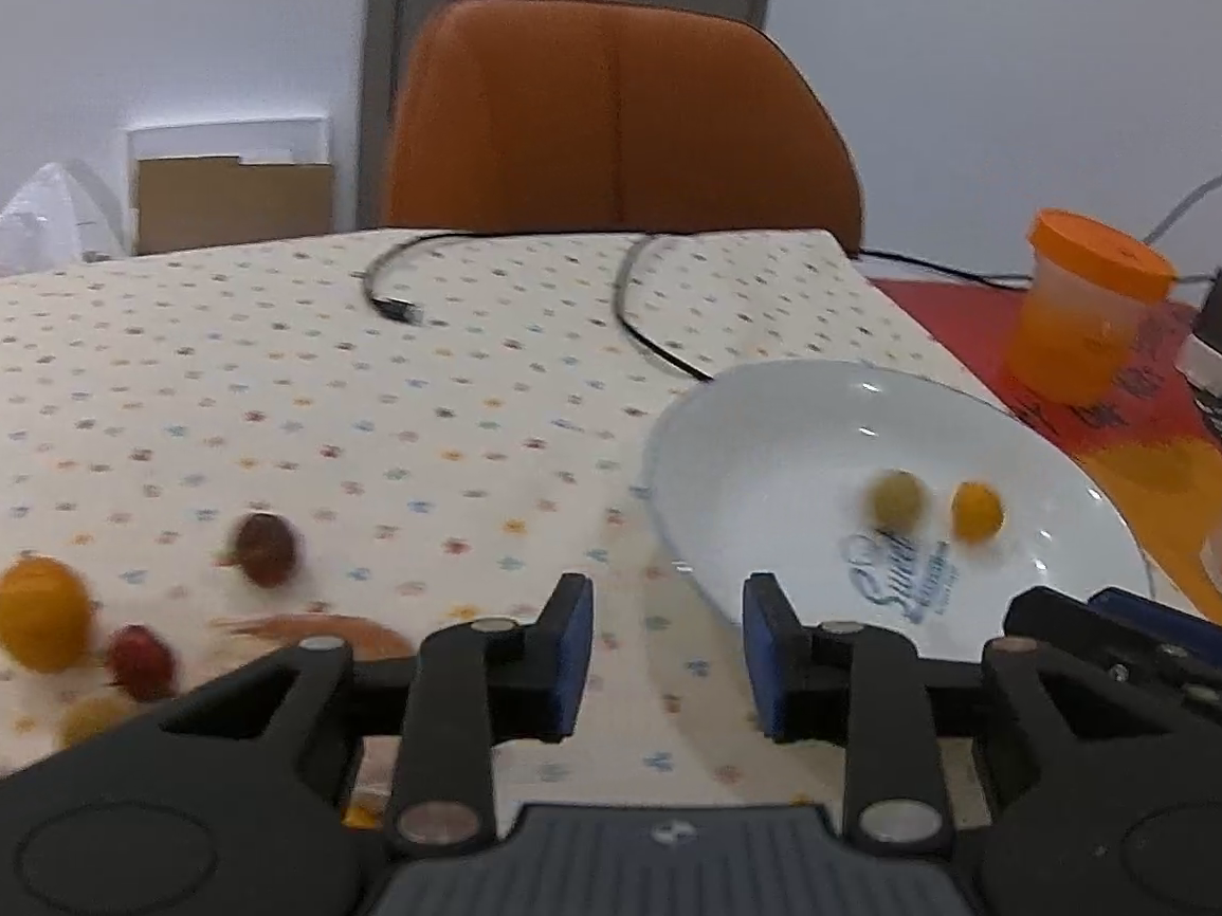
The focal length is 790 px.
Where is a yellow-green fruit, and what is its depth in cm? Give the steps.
Pixel: (894, 499)
Endpoints: (879, 532), (910, 473)
Size in the image = sqrt((910 - 879)**2 + (532 - 473)**2) = 67 px
Physical size ~ 2.8 cm
Distance = focal length * physical size / size in the image = 790 * 2.8 / 67 = 33.0 cm
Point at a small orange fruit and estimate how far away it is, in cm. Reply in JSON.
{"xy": [979, 510], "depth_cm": 31.7}
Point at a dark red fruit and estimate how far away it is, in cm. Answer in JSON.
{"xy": [265, 549], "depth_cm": 24.0}
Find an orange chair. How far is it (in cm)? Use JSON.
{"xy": [617, 118], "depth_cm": 68.5}
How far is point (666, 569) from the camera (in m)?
0.29
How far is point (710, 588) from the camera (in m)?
0.24
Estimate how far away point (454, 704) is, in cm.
8.0
